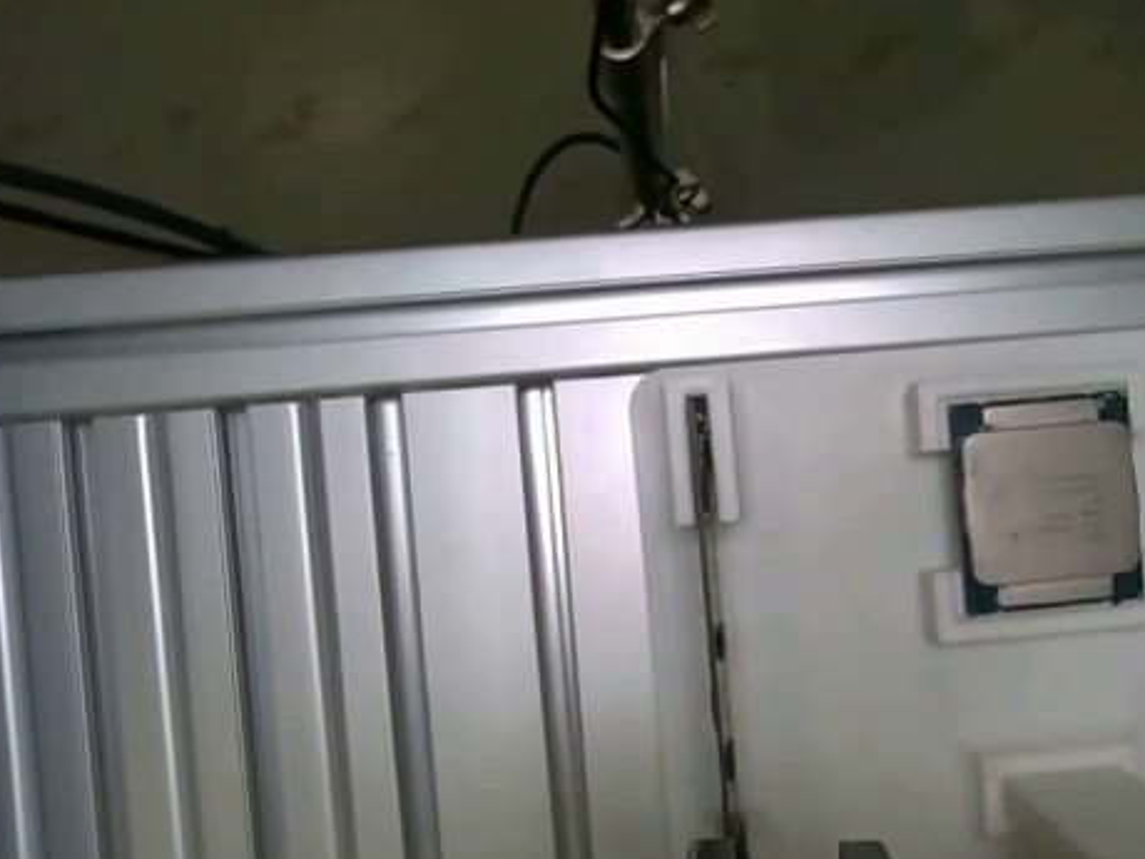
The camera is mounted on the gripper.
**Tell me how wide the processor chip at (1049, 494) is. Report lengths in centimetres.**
4.3 cm

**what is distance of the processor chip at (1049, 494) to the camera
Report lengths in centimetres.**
23.8 cm

